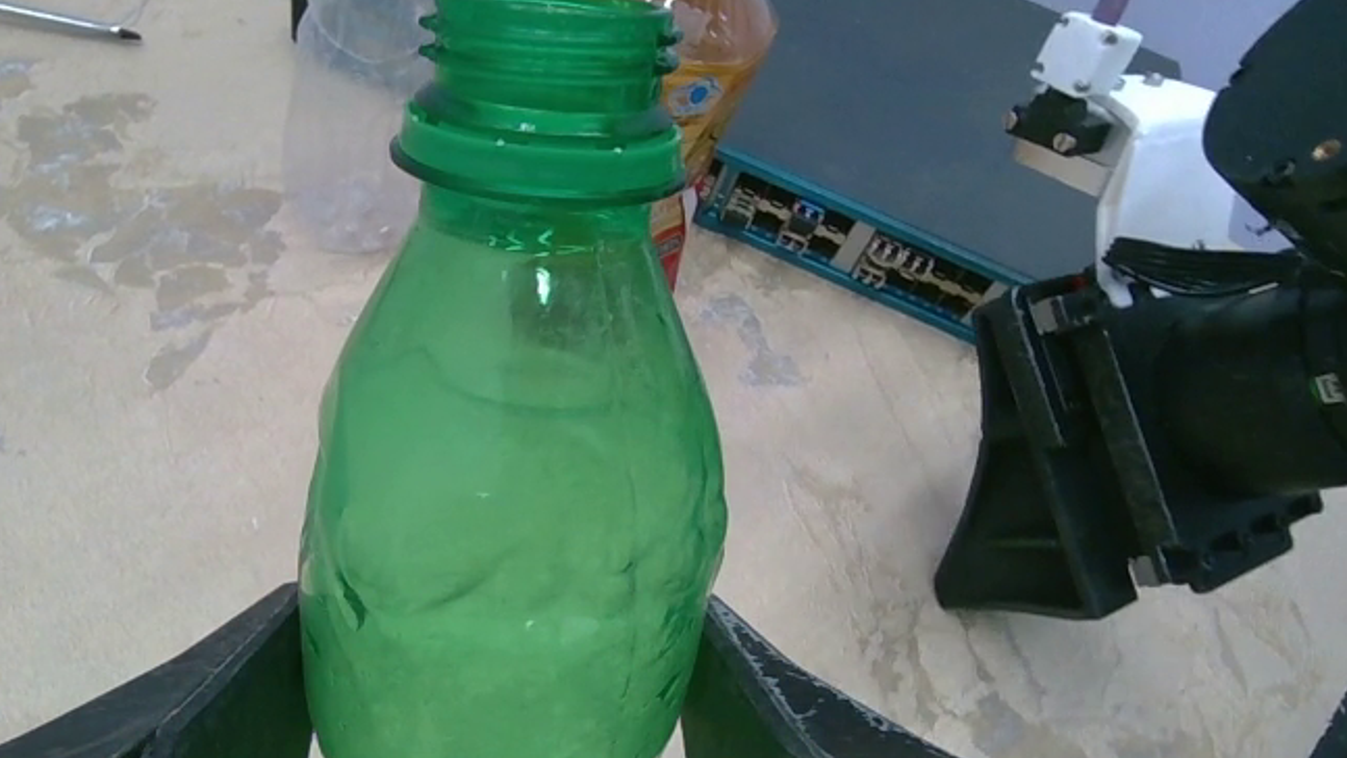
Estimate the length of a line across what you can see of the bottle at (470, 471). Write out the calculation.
Physical span ≈ 5.1 cm
Endpoints: (319, 450), (723, 508)
Apparent span = √((723 − 319)² + (508 − 450)²) = 408 px
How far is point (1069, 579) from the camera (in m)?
0.284
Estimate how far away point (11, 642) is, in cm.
26.4
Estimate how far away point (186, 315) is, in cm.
34.5
